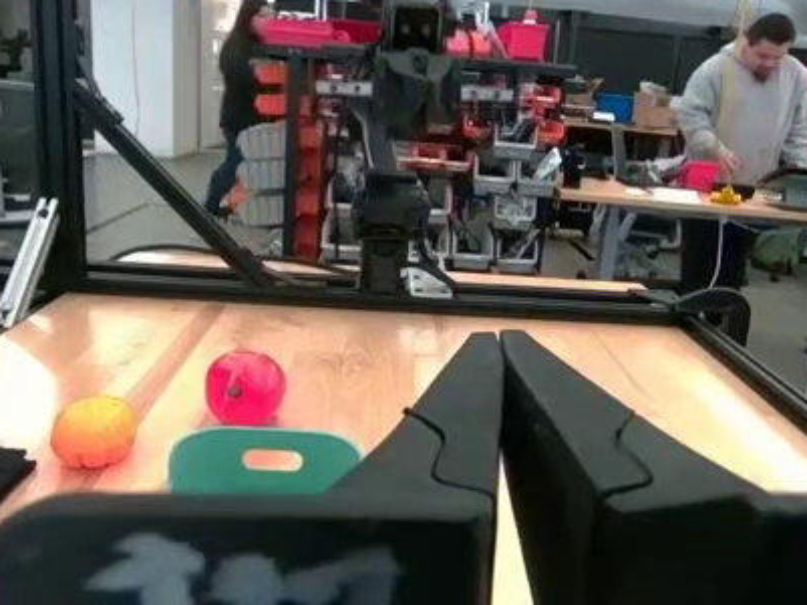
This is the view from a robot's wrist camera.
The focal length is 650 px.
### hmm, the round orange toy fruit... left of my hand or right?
Left

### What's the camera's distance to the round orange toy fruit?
0.418 m

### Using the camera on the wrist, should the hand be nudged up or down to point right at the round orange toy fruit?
Down

